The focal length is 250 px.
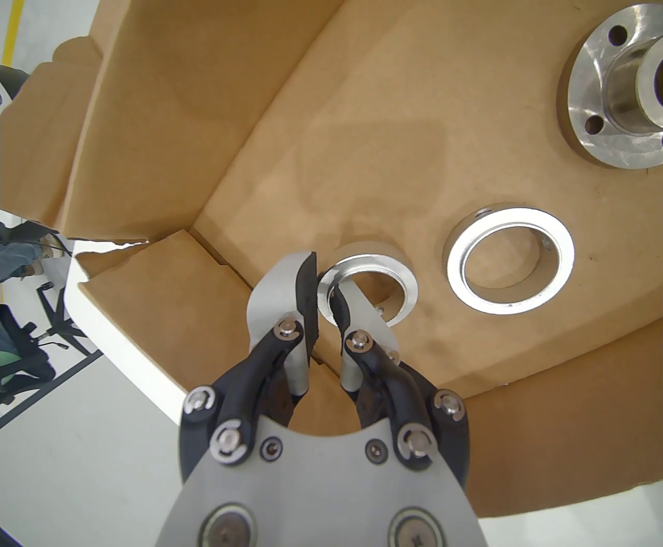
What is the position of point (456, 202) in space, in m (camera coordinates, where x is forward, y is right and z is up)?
(0.111, 0.061, 0.034)

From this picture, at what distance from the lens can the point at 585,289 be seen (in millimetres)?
106

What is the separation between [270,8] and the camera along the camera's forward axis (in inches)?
3.28

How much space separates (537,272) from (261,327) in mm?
124

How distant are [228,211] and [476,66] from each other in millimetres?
139

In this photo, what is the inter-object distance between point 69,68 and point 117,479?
584 mm

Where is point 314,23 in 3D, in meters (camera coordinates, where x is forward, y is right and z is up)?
(0.096, -0.004, 0.105)

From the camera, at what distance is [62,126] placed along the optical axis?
0.14m

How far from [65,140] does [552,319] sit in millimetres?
295

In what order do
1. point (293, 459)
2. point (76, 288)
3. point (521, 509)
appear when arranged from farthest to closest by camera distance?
point (76, 288) → point (521, 509) → point (293, 459)

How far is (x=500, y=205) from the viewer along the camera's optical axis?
105mm

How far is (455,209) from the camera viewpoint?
0.11 m

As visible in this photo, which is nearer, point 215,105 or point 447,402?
point 447,402

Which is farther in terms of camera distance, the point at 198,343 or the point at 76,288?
the point at 76,288

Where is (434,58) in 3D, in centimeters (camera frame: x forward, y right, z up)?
(9.3, 4.4, 8.7)

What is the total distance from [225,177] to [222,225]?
30 mm

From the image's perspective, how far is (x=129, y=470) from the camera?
41.0 cm

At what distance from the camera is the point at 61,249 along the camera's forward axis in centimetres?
134.2

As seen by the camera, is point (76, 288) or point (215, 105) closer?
point (215, 105)

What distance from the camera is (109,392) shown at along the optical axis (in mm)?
454

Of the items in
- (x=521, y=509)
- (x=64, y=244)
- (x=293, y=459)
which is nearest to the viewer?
(x=293, y=459)

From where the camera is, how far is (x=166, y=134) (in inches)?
4.07

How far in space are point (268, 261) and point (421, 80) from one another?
0.391 feet
